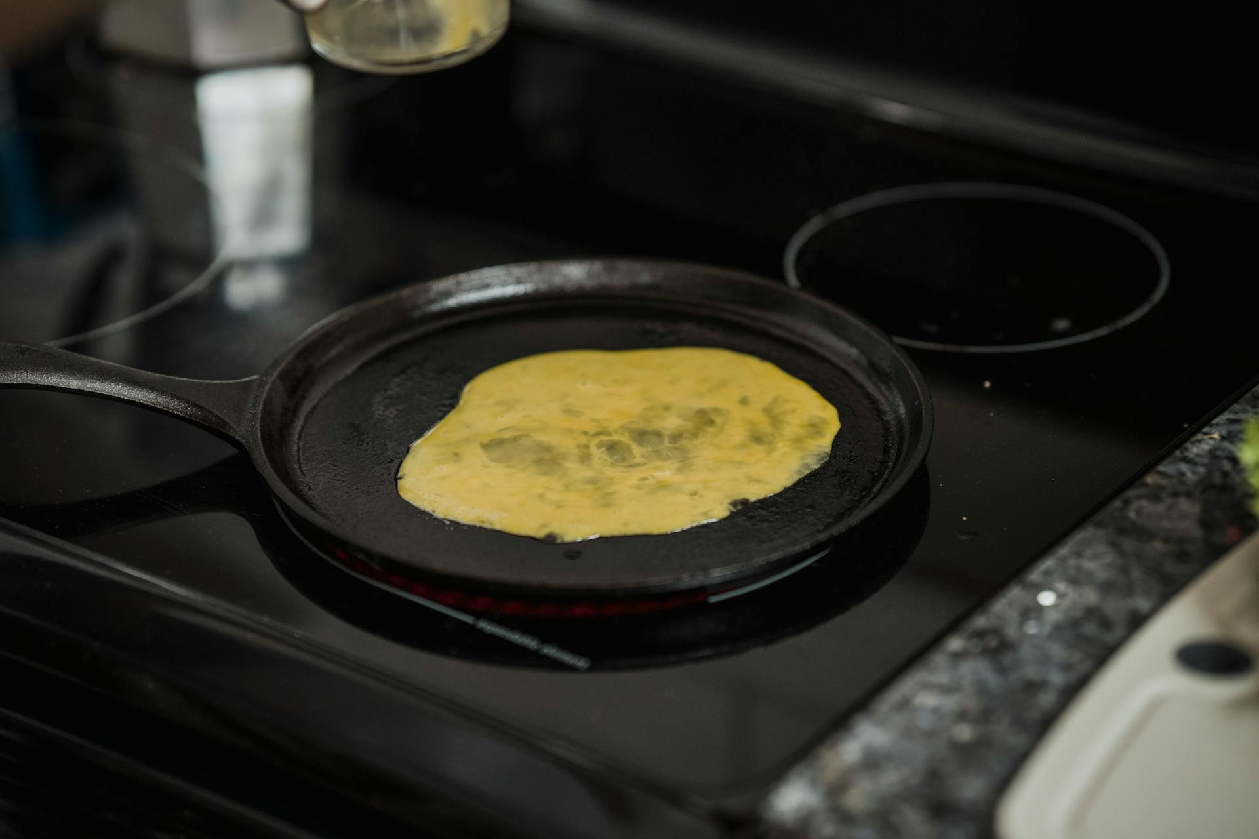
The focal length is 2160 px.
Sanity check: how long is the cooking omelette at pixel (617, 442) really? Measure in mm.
168 mm.
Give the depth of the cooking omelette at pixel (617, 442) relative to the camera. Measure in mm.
825 mm.
